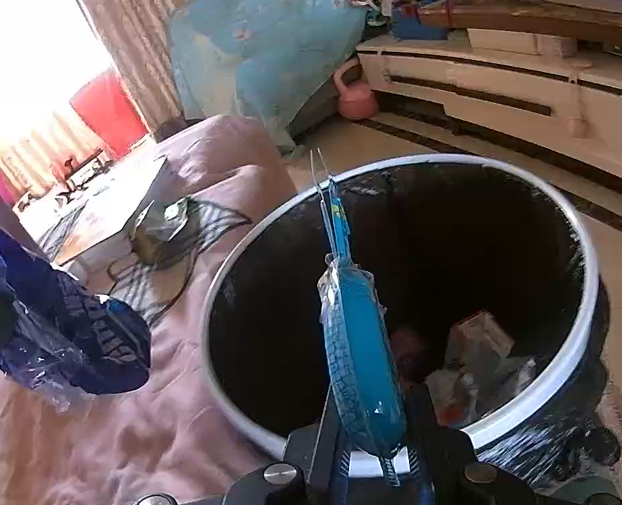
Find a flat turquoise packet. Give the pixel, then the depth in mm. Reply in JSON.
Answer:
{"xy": [362, 357], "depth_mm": 97}

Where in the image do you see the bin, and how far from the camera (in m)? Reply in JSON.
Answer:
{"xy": [592, 297], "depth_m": 0.136}

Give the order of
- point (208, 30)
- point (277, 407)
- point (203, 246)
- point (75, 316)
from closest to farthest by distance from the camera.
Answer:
point (75, 316) → point (277, 407) → point (203, 246) → point (208, 30)

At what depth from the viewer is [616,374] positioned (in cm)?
53.1

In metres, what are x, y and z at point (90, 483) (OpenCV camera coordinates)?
(-0.148, 0.141, 0.210)

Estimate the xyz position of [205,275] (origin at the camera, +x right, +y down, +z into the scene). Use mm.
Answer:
(-78, 16, 301)

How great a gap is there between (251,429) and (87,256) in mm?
376

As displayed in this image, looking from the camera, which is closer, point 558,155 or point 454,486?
point 454,486

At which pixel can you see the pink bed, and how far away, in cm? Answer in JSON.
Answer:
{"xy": [96, 452], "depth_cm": 22.9}

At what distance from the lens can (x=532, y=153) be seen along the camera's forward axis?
3.353 feet

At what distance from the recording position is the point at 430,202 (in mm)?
270

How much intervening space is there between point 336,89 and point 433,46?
542 millimetres

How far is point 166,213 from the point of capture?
39.2cm

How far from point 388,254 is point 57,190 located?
3758mm

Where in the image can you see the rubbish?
(474,357)

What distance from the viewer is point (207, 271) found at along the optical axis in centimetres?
30.6

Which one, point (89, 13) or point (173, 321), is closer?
point (173, 321)

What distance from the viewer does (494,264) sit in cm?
25.4

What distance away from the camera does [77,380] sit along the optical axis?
0.154 meters

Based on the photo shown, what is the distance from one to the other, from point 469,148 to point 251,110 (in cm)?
82.9

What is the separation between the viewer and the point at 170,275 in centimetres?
34.6
